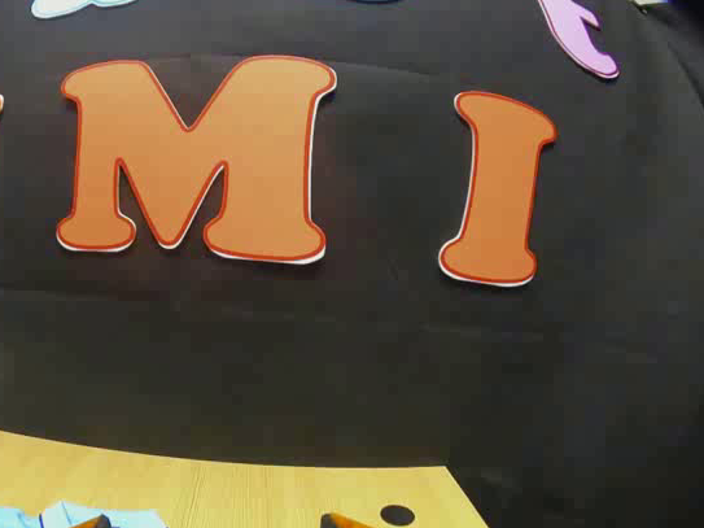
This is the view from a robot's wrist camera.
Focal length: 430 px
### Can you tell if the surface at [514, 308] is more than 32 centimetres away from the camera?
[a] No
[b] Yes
b

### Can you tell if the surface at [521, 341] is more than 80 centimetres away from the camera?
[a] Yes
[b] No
b

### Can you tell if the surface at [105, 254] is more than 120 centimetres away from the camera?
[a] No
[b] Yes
a

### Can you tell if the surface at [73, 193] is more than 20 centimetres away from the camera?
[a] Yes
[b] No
a

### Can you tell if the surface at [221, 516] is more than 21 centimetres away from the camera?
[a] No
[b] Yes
b

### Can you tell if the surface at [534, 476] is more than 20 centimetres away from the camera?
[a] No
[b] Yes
b

